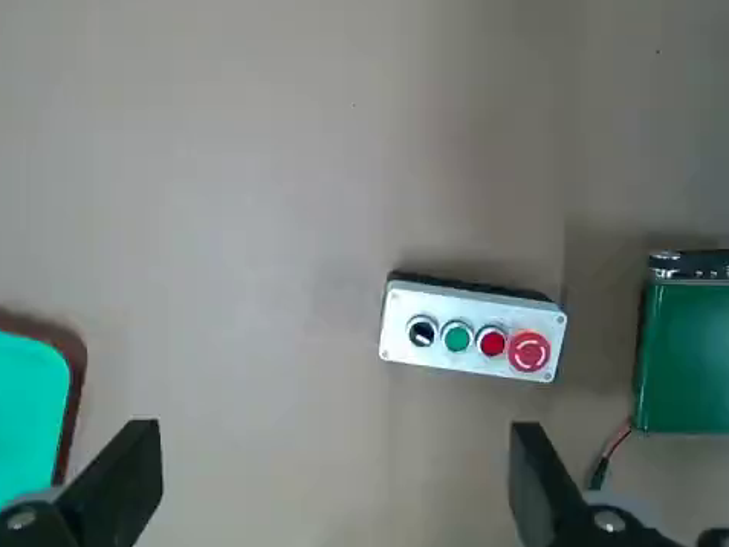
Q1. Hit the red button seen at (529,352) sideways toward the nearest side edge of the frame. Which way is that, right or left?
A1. Right.

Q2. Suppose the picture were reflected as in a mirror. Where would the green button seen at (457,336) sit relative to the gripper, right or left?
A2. Left.

